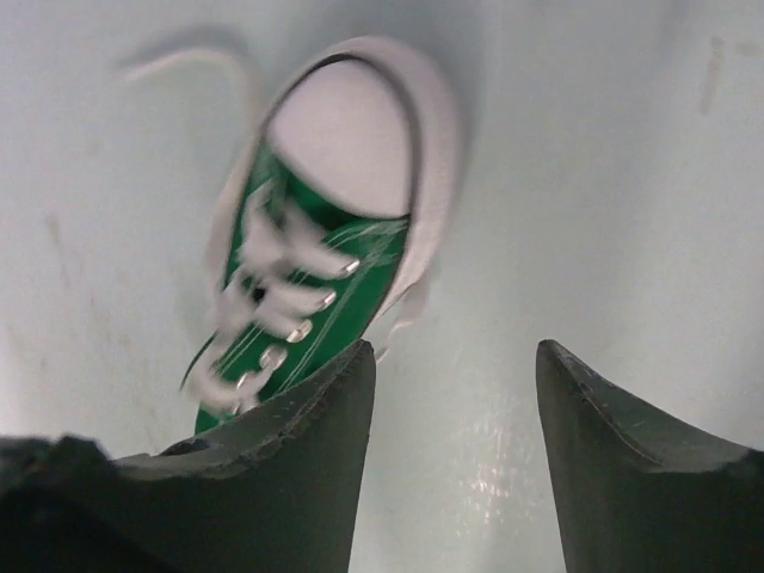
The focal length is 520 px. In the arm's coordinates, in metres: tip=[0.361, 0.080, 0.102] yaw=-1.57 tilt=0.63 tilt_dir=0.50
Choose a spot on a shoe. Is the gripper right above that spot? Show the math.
Shoe: at (333, 208)
Spot straight below the gripper: (523, 260)
Error right in the picture ~ -0.066 m
Error up in the picture ~ 0.029 m
Picture right, in the arm's axes = (cos(yaw), sin(yaw)) = (cos(-1.57), sin(-1.57)) = (0.001, -1.000)
Picture up, in the arm's axes = (-sin(yaw), cos(yaw)) = (1.000, 0.001)
Move = error right * picture right + error up * picture up = -0.066 * (0.001, -1.000) + 0.029 * (1.000, 0.001) = (0.029, 0.066) m
New position = tip + move = (0.361, 0.080) + (0.029, 0.066) = (0.390, 0.146) m
Length of the move = sqrt(0.029**2 + 0.066**2) = 0.072 m
Lined up (within 0.02 m)? 0.072 >= 0.02, so no
